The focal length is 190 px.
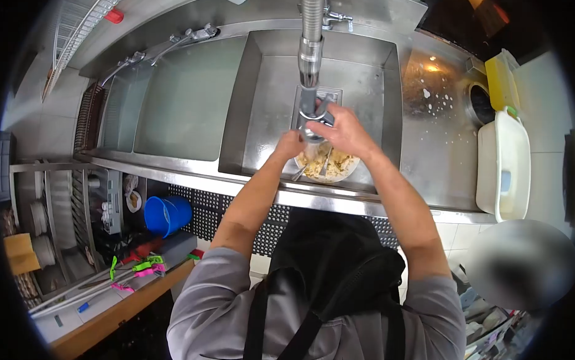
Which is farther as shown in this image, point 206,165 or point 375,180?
point 206,165

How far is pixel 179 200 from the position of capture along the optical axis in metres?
1.501

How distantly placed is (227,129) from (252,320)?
1.830ft

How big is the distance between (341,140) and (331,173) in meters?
0.386

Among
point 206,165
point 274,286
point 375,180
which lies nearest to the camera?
point 274,286

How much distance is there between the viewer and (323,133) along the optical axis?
0.347 m

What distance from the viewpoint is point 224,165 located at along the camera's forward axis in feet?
2.066

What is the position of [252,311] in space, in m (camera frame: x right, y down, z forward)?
(-0.044, 0.164, 0.193)

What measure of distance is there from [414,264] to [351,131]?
26.6 cm

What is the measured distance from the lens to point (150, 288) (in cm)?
91.6

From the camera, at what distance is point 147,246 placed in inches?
42.53

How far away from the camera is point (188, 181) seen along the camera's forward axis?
1.790ft

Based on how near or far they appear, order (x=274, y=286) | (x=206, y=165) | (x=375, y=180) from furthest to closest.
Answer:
(x=206, y=165) > (x=375, y=180) > (x=274, y=286)

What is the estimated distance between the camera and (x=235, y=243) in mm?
320

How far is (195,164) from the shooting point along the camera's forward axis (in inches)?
23.00

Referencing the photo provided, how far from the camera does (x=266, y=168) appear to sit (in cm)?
45.3

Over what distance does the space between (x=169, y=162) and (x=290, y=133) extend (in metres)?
0.452

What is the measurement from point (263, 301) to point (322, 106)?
0.320 metres

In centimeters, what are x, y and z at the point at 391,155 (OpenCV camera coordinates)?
(36.2, -8.3, 58.8)

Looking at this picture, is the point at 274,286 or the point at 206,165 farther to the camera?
the point at 206,165

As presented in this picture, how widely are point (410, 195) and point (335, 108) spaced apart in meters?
0.209

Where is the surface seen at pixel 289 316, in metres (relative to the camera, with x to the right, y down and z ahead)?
(0.002, 0.168, 0.190)
